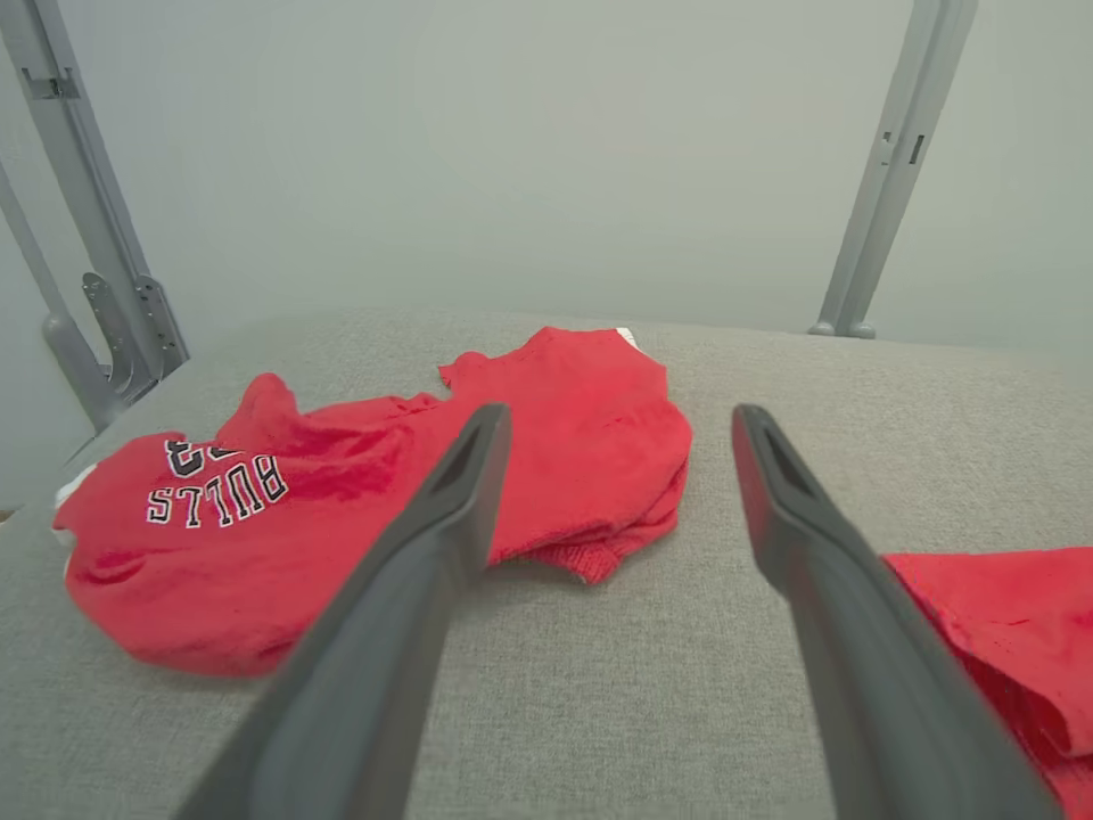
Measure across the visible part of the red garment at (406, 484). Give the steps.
True size ≈ 28.5 cm
Edges: (66, 577), (679, 411)
Size in pixels = √((679 - 66)² + (577 - 411)²) = 635 px
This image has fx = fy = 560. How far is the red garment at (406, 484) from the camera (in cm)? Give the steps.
Distance = focal length · true size / size in pixels = 560 · 28.5 / 635 = 25.1 cm
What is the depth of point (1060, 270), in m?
0.77
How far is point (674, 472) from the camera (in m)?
0.29
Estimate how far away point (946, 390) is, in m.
0.43
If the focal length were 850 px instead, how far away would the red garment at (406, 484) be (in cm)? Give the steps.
Distance = focal length · true size / size in pixels = 850 · 28.5 / 635 = 38.1 cm
